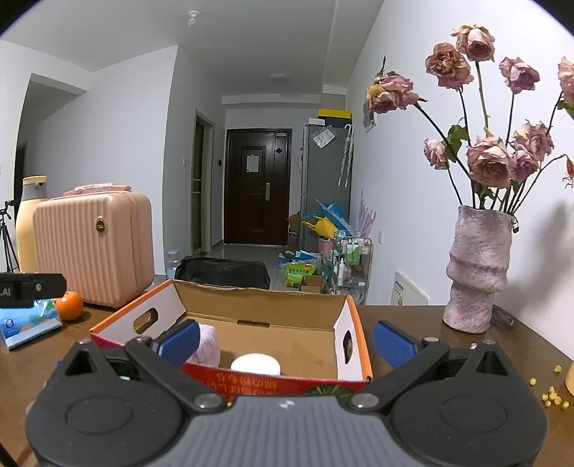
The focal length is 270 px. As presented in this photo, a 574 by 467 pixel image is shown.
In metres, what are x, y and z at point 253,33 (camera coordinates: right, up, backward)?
(-0.368, 2.378, -2.054)

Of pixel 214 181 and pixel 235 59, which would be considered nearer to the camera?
pixel 235 59

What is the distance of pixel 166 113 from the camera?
230.3 centimetres

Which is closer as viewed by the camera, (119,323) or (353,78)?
(119,323)

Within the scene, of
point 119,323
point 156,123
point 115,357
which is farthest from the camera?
point 156,123

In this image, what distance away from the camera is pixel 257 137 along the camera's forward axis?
4.46 m

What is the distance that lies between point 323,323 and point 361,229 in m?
2.02

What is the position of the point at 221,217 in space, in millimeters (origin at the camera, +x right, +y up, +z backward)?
(-1226, 761, -4772)

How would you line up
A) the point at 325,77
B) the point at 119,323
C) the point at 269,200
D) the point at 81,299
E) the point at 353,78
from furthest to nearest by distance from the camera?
the point at 269,200
the point at 325,77
the point at 353,78
the point at 81,299
the point at 119,323

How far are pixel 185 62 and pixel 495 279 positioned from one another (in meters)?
3.50

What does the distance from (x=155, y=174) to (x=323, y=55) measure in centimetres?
239.2

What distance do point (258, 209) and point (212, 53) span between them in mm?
2872

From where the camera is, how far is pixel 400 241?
56.07 inches

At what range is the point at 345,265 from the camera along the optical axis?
2.03 m

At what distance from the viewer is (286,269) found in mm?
2683

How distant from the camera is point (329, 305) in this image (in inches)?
17.65

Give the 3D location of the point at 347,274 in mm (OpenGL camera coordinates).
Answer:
(465, -122, -2054)

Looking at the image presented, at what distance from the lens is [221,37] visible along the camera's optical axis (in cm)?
208.9

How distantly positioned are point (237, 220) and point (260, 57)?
291.6 centimetres

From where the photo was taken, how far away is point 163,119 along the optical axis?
231.9cm

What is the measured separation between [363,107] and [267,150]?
8.827 feet

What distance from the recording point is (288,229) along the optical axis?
4.83 m

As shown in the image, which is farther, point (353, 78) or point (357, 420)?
point (353, 78)
